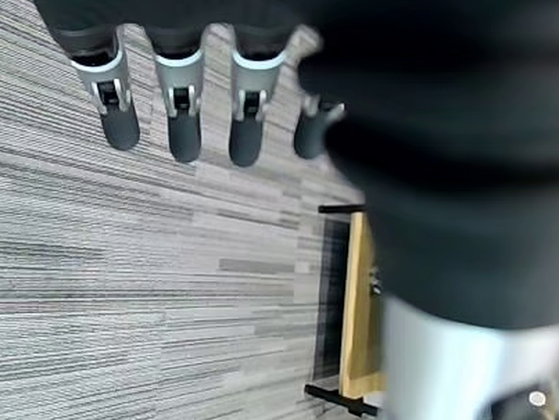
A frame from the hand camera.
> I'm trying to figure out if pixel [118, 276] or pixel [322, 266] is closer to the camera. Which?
Pixel [118, 276]
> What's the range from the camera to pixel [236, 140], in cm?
15.4 cm
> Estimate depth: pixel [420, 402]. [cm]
9.3 cm
